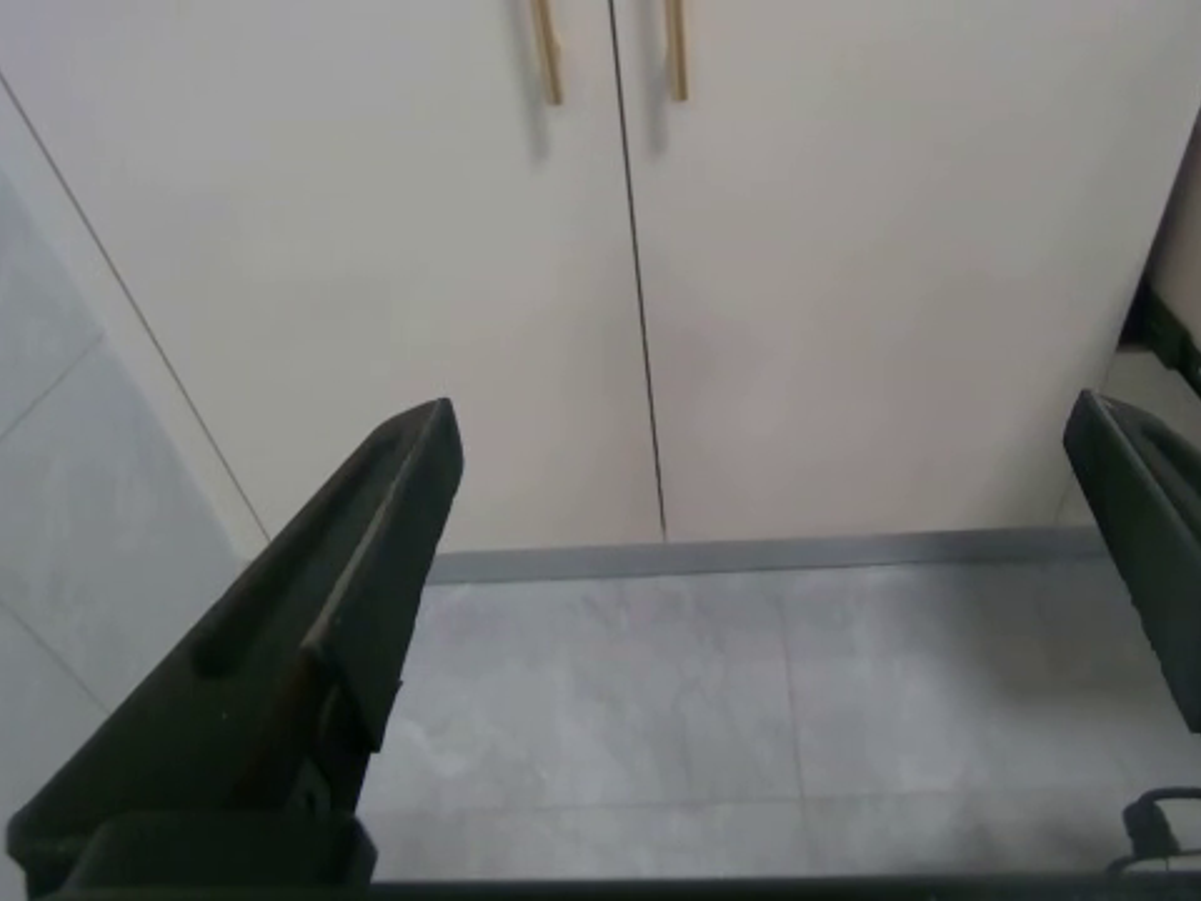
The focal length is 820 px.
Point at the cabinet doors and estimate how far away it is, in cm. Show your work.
Position in the image: (659, 251)
Edge pixels: (639, 270), (1139, 270)
Apparent size = 1139 - 639 = 500 px
Physical size ≈ 39.7 cm
Depth = focal length * physical size / apparent size = 820 * 39.7 / 500 = 65.1 cm
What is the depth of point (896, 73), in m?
0.535
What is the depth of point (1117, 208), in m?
0.611
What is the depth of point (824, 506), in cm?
80.9
